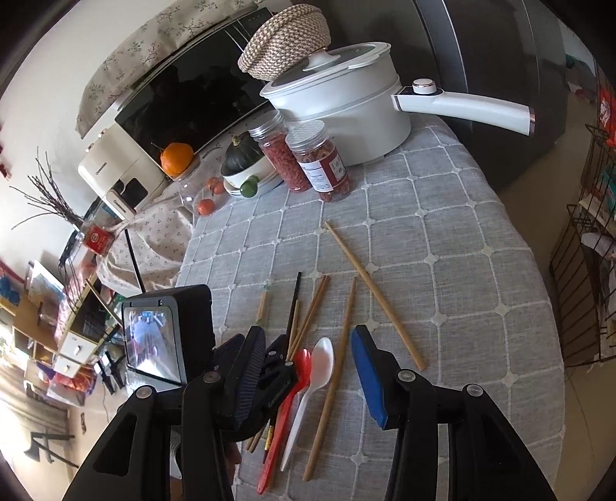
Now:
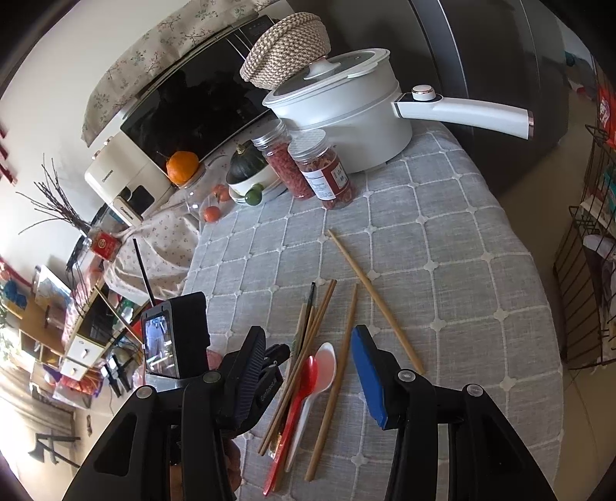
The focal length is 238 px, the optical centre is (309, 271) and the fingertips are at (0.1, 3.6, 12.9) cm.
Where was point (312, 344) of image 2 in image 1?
[309, 337]
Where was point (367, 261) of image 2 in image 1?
[366, 254]
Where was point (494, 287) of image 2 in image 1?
[495, 281]
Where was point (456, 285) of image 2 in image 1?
[456, 279]
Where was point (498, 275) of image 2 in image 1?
[499, 270]
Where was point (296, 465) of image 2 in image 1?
[293, 464]
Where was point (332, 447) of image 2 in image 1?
[330, 446]
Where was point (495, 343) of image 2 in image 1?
[497, 338]
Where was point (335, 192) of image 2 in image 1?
[332, 184]
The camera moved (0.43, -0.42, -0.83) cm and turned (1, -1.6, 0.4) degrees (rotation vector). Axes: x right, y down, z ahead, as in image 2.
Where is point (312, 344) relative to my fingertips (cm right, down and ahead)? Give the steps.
In image 1: (309, 337)
Lens distortion: small
Corrected for the turn = (309, 337) rotated by (-1, 1.6, -0.4) degrees = (316, 341)
Shift in x = 316 − 312 = 4 px, too small to triangulate
Depth ≈ 27.1 cm
Right of the camera ≈ 0.4 cm
Down from the camera ≈ 8.6 cm
From the fingertips = (right, down, depth) − fingertips = (0.4, 8.6, 27.1) − (0.1, 3.6, 12.9) = (0.3, 5.0, 14.2) cm
Between the fingers? no
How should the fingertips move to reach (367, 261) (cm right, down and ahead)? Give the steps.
In image 1: (366, 254)
Lens distortion: small
Corrected for the turn = (366, 254) rotated by (-1, 1.6, -0.4) degrees = (373, 258)
Shift in x = 373 − 367 = 6 px, too small to triangulate
Depth ≈ 29.1 cm
Right of the camera ≈ 7.3 cm
Down from the camera ≈ -1.2 cm
From the fingertips = (right, down, depth) − fingertips = (7.3, -1.2, 29.1) − (0.1, 3.6, 12.9) = (7.2, -4.8, 16.2) cm
Between the fingers? no
